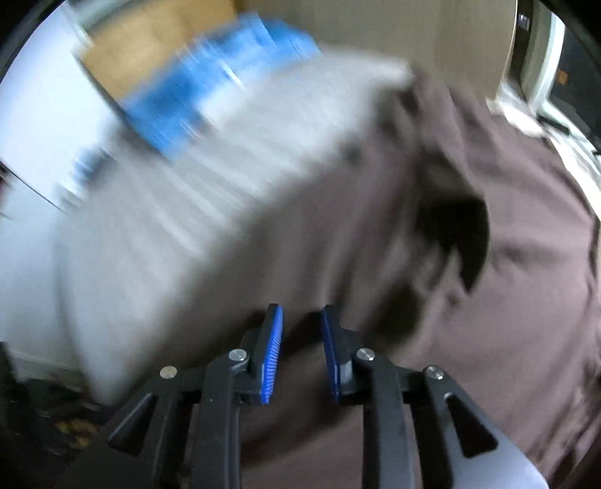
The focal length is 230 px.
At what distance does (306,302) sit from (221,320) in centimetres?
5.6

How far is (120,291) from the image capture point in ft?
0.53

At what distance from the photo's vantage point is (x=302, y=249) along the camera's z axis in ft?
0.47

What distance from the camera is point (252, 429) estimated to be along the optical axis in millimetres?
101

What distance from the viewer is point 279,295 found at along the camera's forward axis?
13.3 centimetres

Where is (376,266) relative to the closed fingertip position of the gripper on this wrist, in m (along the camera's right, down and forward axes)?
(0.043, -0.026, 0.001)

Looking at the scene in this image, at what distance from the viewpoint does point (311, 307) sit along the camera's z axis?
12.7 cm

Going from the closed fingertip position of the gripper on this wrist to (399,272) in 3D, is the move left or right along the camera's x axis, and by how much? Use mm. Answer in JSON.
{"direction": "right", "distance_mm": 56}

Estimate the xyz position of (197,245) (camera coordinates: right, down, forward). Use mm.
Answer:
(-82, -3, 172)

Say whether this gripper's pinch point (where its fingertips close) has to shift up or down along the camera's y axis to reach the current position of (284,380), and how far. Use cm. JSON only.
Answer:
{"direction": "down", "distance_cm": 3.6}

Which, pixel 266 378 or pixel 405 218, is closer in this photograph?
pixel 266 378

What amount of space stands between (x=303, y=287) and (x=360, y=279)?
33mm

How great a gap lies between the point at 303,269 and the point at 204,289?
0.07 metres

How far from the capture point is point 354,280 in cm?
12.9

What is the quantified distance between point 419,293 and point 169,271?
181mm

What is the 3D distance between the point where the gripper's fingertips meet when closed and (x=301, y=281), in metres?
0.02

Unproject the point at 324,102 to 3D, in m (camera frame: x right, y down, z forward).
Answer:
(0.027, -0.164, 0.221)

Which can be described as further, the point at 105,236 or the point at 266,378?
the point at 105,236

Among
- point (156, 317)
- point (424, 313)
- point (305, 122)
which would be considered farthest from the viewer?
point (305, 122)

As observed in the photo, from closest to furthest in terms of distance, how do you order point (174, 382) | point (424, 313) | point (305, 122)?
point (174, 382), point (424, 313), point (305, 122)

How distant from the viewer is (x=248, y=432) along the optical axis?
101 millimetres

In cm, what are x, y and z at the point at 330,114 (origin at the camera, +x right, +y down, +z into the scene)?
(3.1, -13.9, 20.8)

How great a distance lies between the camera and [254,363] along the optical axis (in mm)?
72

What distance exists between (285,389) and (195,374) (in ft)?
0.20

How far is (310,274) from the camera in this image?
0.14 metres

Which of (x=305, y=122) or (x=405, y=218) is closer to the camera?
(x=405, y=218)

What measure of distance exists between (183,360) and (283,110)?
26.2 centimetres
